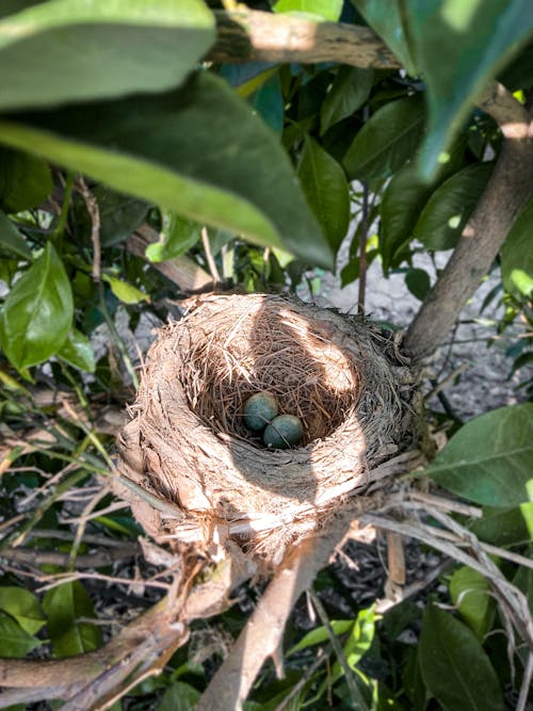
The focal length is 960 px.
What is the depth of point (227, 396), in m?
0.919
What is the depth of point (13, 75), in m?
0.323
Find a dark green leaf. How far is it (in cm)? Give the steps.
Position in the image: (325, 191)
Edges: (308, 135), (339, 246)
Size in pixels = √((339 − 308)² + (246 − 135)²) = 115 px
Actual size ≈ 7.7 cm
Distance from the camera = focal length × actual size ÷ size in pixels = 960 × 7.7 ÷ 115 = 64.3 cm
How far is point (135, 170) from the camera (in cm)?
33.2
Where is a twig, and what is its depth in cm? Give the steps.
Position in the image: (93, 226)
Edges: (80, 176), (97, 283)
Size in pixels = √((97 − 80)² + (283 − 176)²) = 108 px
Actual size ≈ 7.0 cm
Distance from the camera = focal length × actual size ÷ size in pixels = 960 × 7.0 ÷ 108 = 62.2 cm
